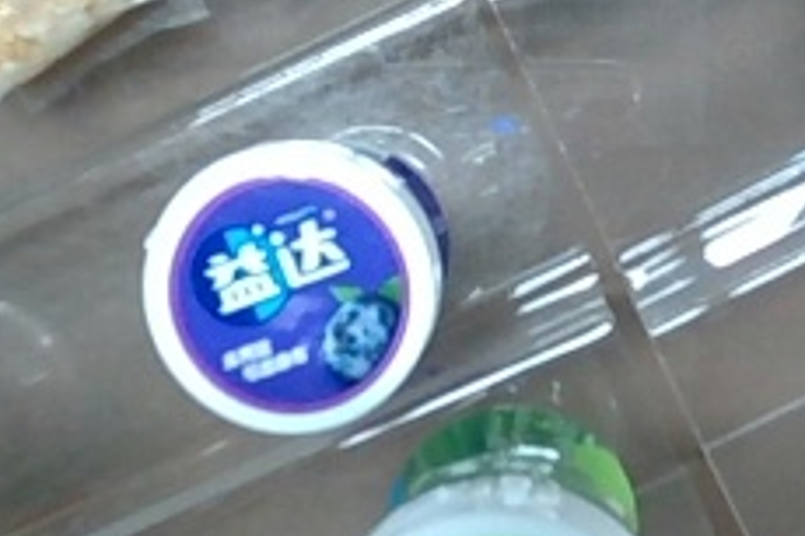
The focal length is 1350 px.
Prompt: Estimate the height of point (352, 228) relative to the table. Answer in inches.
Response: Relative to the table, the height of point (352, 228) is 6.7 inches.

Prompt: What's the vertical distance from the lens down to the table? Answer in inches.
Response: The camera is 16.5 inches above the table.

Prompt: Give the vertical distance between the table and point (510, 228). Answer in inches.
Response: Measured up from the table, point (510, 228) is at 0.0 inches.

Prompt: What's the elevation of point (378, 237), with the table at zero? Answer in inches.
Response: Relative to the table, the height of point (378, 237) is 6.7 inches.

